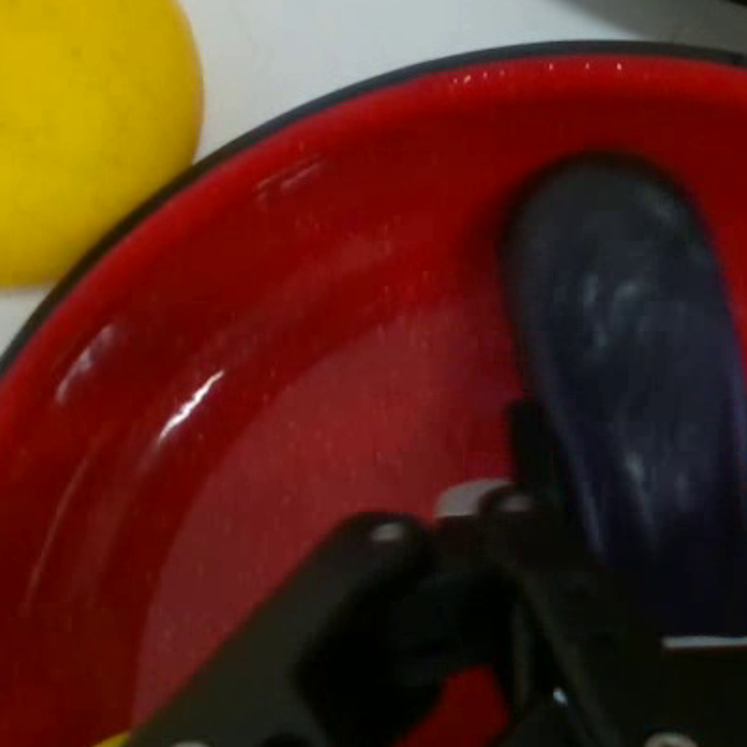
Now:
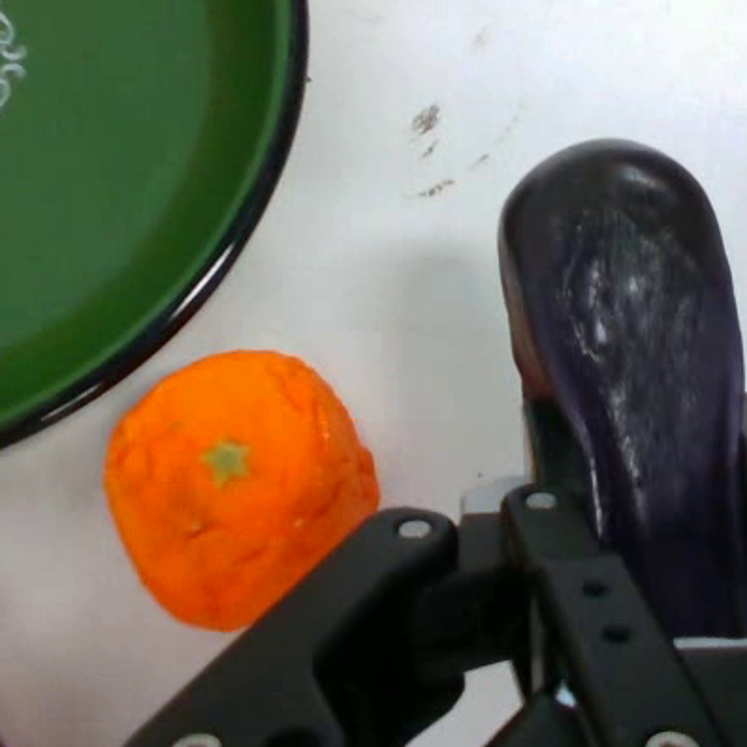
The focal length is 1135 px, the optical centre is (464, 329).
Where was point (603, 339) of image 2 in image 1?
moved
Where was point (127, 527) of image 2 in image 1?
out of view
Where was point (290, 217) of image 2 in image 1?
out of view
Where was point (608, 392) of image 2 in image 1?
moved
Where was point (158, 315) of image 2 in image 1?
out of view
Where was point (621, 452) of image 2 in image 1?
moved
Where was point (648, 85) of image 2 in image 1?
out of view
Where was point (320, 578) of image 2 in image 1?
on the gripper
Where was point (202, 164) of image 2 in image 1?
out of view
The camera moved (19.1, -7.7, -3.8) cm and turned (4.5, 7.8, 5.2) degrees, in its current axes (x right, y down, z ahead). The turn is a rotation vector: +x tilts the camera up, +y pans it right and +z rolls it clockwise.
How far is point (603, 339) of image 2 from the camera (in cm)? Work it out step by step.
In image 1: it moved, so can't triangulate
Estimated depth ≈ 18.1 cm
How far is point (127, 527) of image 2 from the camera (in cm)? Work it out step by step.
In image 1: out of view, so can't triangulate
Estimated depth ≈ 23.4 cm
